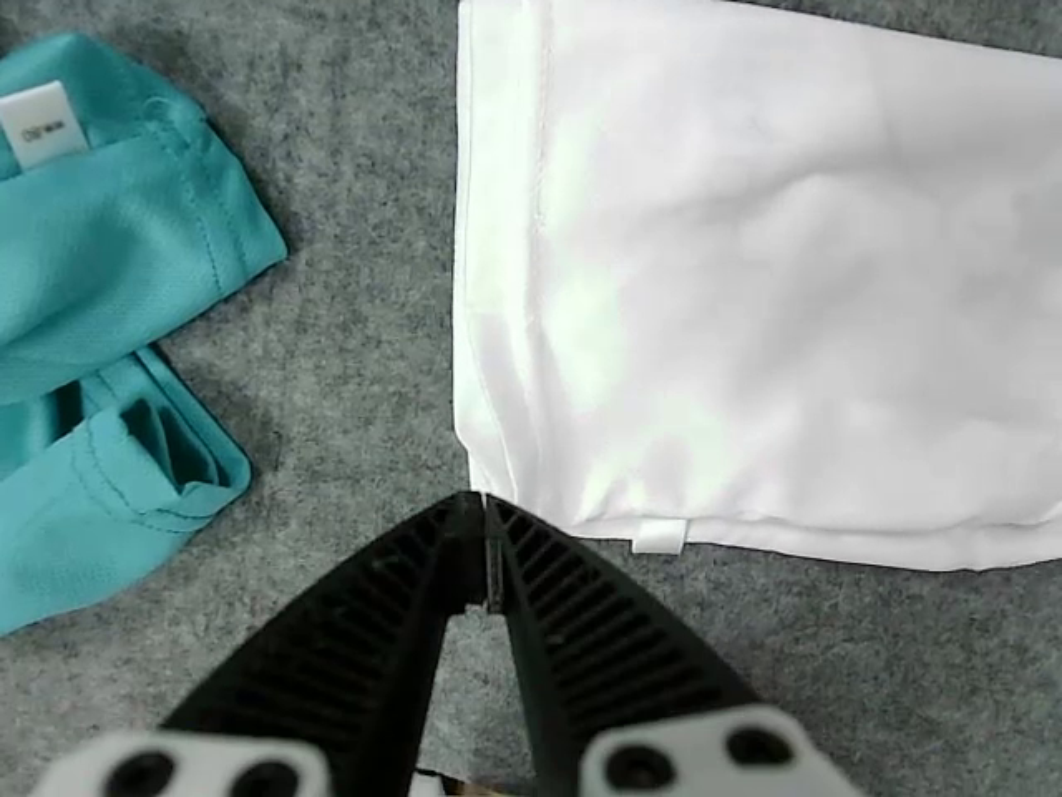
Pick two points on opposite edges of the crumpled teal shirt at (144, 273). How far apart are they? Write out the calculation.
Actual span ~ 13.1 cm
Opposite edges: (144, 67), (144, 575)
Span in the image = 575 - 67 = 508 px
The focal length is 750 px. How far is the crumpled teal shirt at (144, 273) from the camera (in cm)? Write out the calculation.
Depth = focal length * actual span / span in the image = 750 * 13.1 / 508 = 19.3 cm
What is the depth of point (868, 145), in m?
0.197
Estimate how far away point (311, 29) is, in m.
0.191
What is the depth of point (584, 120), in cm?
19.6
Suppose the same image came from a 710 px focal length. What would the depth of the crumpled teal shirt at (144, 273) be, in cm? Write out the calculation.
Depth = focal length * actual span / span in the image = 710 * 13.1 / 508 = 18.3 cm
